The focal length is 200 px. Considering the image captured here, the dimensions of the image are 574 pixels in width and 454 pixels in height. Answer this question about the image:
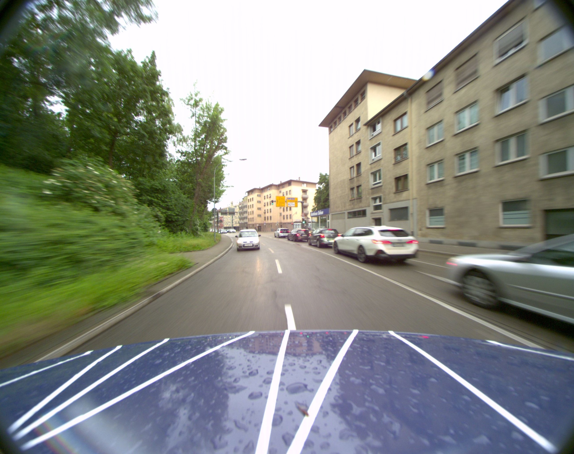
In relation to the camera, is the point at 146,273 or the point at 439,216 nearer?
the point at 146,273

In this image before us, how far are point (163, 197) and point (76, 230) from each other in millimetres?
16510

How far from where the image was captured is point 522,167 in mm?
10356

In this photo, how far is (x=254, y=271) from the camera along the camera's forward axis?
786cm

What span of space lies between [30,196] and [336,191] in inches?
1130

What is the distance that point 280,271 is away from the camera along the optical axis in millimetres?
7726

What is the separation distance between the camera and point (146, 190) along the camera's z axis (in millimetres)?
19025

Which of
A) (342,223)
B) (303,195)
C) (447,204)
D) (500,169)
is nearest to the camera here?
(500,169)

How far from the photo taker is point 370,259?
7.60 metres

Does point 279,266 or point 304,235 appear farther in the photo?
point 304,235

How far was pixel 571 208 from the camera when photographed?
878 centimetres

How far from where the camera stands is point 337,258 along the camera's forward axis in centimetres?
1012

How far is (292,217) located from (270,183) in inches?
641

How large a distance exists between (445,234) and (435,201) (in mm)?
2602

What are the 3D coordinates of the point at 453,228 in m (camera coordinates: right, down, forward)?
(11.45, -0.02, 13.93)

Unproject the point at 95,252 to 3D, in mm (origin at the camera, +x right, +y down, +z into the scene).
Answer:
(-4783, 572, 4995)

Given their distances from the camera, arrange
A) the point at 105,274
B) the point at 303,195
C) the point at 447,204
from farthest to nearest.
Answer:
the point at 303,195 > the point at 447,204 > the point at 105,274

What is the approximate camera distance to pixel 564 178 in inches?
352

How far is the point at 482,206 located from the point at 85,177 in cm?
2216

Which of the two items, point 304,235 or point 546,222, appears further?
point 304,235

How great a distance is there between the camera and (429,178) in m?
15.8

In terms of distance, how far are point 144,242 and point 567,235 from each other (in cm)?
1767

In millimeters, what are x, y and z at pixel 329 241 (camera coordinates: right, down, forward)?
(2880, 868, 14144)
